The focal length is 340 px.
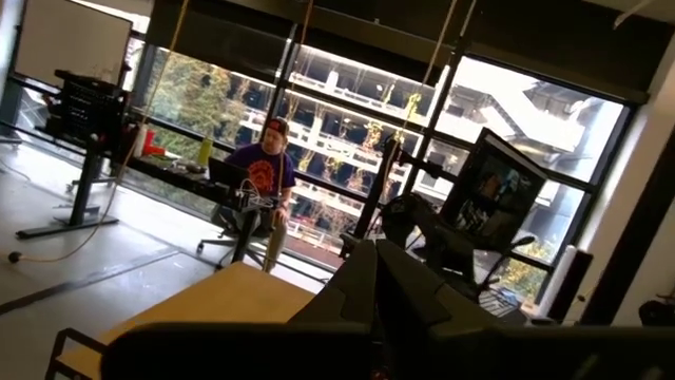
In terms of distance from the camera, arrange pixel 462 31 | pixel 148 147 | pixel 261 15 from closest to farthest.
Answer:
pixel 148 147, pixel 462 31, pixel 261 15

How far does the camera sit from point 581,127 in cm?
315.4

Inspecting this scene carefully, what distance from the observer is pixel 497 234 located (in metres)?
1.280

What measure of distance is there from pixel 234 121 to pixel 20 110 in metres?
2.540

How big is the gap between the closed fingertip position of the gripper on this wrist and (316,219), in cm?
353.1

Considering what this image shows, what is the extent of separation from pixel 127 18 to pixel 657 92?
16.272 feet

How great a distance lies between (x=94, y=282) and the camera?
2.109 metres

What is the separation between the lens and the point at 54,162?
384.6 cm

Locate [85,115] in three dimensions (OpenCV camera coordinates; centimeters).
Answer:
(-158.6, -48.5, 210.2)

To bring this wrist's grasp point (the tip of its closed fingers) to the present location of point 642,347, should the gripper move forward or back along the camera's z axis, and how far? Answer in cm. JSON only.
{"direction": "back", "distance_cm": 7.5}

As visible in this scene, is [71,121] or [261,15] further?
[261,15]

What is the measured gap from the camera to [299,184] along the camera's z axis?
11.855ft

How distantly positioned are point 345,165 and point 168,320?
3086mm

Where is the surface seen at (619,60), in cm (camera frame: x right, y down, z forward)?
(239.2, -113.9, 289.6)

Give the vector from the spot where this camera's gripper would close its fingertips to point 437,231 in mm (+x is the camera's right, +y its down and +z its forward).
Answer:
(166, 51, 515)

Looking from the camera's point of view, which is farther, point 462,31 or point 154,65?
point 154,65

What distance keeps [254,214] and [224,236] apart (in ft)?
4.254

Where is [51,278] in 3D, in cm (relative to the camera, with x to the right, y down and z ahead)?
(-172.6, 50.4, 201.3)

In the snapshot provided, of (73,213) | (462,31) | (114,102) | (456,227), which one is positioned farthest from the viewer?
(462,31)

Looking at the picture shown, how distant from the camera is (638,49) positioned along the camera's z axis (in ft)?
9.404

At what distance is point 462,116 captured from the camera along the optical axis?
3323 millimetres

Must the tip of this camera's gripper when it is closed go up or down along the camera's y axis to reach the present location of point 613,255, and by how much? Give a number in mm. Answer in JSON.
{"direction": "down", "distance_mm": 96}

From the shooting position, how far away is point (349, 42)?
3.358 meters

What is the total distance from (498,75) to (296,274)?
8.828 ft

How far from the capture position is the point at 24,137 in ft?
12.863

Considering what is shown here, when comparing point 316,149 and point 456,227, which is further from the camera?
point 316,149

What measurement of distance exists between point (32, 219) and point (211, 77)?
6.587 ft
